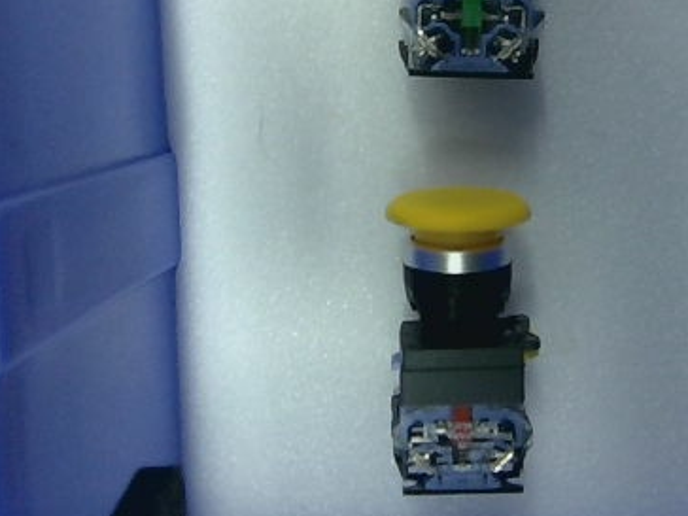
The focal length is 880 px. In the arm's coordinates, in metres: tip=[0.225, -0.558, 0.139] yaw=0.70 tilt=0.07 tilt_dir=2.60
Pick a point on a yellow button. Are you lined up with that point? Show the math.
Yellow button: at (460, 218)
Where the gripper would land: (448, 377)
Offset right in the image ≈ 0.003 m
Offset up in the image ≈ 0.042 m
Image right, in the arm's axes = (cos(yaw), sin(yaw)) = (cos(0.70), sin(0.70)) = (0.765, 0.644)
Image up, in the arm's axes = (-sin(yaw), cos(yaw)) = (-0.644, 0.765)
Move = offset right * image right + offset up * image up = 0.003 * (0.765, 0.644) + 0.042 * (-0.644, 0.765) = (-0.025, 0.034) m
New position = tip + move = (0.225, -0.558) + (-0.025, 0.034) = (0.200, -0.524) m
Distance to move = sqrt((-0.025)^2 + 0.034^2) = 0.042 m
Lined up (within 0.02 m)? 0.042 >= 0.02, so no
